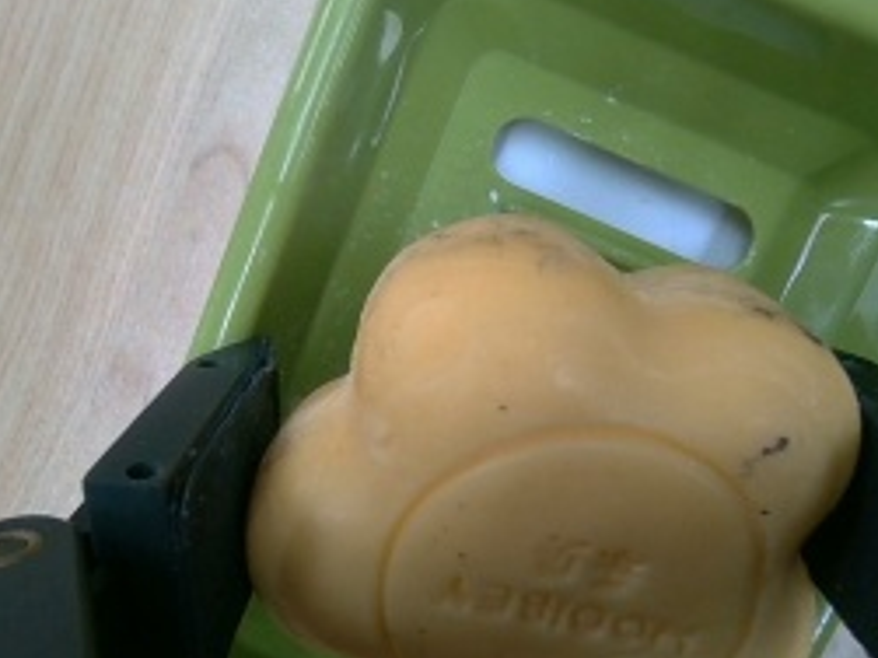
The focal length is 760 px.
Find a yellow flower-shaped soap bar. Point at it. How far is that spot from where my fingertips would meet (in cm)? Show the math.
Where the fingertips would meet: at (509, 432), depth ~ 11.4 cm
Yellow flower-shaped soap bar: at (550, 488), depth ~ 6.2 cm
Forward = object depth - fingertip depth = 6.2 - 11.4 = -5.2 cm
Right of the fingertips ~ -0.1 cm
Down from the fingertips ~ 0.1 cm
Total distance = sqrt(forward**2 + right**2 + down**2) = sqrt((-5.2)**2 + (-0.1)**2 + 0.1**2) = 5.2 cm
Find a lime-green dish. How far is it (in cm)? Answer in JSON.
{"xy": [785, 85], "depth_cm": 10.2}
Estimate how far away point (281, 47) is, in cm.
12.6
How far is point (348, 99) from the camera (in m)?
0.096
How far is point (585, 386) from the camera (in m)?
0.061
